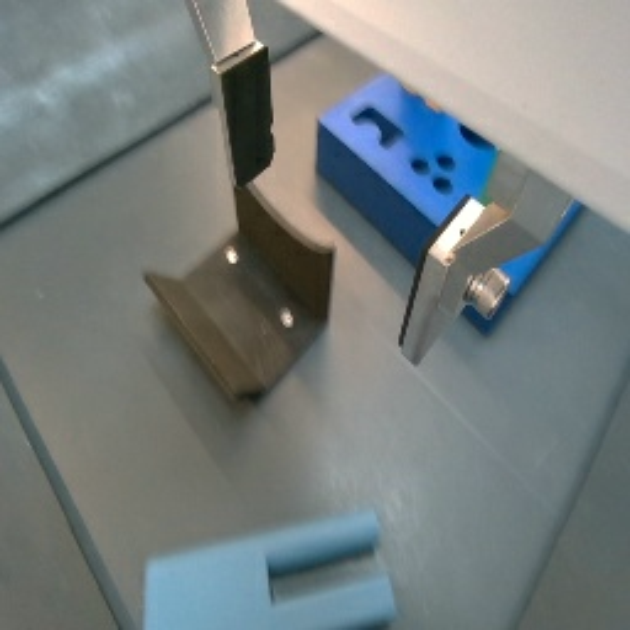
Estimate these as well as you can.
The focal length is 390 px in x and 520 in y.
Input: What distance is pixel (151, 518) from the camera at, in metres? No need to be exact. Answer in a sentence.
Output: The camera sees pixel (151, 518) at a depth of 0.27 m.
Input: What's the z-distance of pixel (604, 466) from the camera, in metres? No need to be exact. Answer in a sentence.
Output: The estimated depth of pixel (604, 466) from the camera is 0.28 m.
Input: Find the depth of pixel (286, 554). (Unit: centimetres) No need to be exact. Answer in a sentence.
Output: The distance from the camera to pixel (286, 554) is 25 cm.
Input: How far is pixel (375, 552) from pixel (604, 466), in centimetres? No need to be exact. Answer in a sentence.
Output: Measured point to point, pixel (375, 552) and pixel (604, 466) are 18 cm apart.
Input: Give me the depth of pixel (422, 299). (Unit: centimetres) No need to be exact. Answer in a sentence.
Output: Relative to the camera, pixel (422, 299) sits at a depth of 12 cm.
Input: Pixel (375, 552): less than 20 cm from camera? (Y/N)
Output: N.
